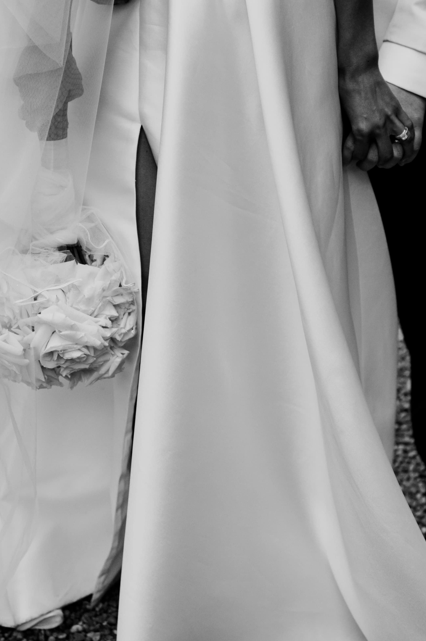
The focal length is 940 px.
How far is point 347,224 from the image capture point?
1.88 m

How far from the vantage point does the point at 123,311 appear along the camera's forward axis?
181 cm

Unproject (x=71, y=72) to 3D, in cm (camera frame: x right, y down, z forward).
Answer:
(-26, -46, 175)

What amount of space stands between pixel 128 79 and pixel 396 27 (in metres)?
0.52

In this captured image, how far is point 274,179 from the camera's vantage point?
1.74 m

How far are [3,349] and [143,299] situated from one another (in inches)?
11.4

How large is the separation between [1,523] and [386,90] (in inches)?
47.6

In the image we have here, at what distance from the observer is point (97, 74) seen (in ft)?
5.79

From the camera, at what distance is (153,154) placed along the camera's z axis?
5.96 ft

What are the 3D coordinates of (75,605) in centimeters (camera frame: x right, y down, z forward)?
(-32, 67, 225)

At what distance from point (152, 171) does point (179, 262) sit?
0.22 metres

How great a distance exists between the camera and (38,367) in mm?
1795

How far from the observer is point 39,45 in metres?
1.68

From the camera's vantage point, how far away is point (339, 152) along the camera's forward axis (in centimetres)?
179

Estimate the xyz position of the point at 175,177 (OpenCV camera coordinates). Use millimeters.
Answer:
(-66, -254, 1672)

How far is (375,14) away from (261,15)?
0.32 meters

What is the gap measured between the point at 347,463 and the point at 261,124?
657 millimetres

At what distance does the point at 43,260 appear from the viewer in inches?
71.9
